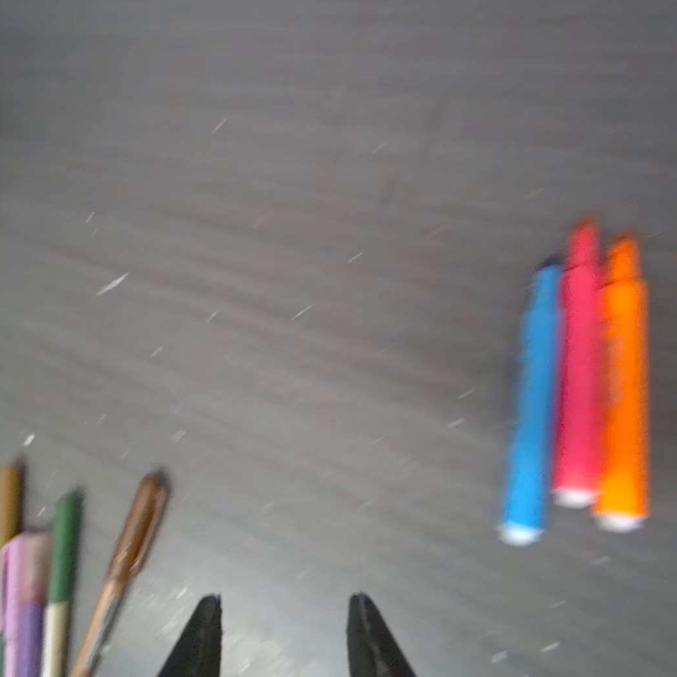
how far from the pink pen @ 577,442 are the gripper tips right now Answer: 15.4 centimetres.
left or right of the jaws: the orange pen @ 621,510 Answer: Right.
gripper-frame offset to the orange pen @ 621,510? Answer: 13.2 centimetres to the right; 4.1 centimetres down; 7.3 centimetres forward.
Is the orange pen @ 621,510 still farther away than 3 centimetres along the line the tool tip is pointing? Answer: Yep.
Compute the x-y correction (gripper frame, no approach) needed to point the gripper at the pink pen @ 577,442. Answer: 12.0 centimetres to the right; 2.4 centimetres down.
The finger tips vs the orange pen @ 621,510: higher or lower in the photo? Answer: Lower.
